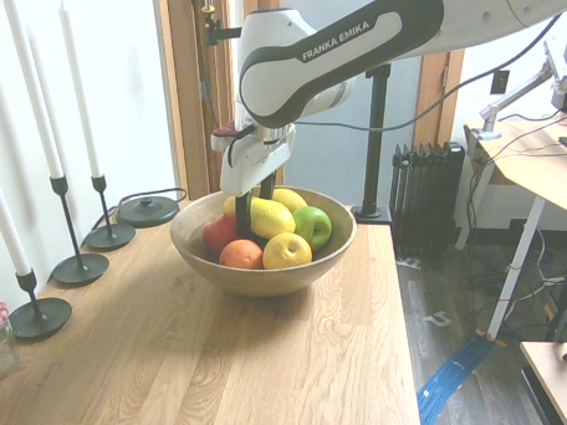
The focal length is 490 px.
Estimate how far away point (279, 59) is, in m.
0.566
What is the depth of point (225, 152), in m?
0.717
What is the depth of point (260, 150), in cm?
75.1
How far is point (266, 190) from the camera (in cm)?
86.2
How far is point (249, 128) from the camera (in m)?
0.729
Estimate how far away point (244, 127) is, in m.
0.738
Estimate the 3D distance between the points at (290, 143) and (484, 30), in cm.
39.8
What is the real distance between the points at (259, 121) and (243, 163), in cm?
10.1
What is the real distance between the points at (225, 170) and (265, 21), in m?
0.209
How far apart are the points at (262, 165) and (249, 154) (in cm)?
6.4
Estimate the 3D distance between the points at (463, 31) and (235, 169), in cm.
33.6
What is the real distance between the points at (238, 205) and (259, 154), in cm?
9.2
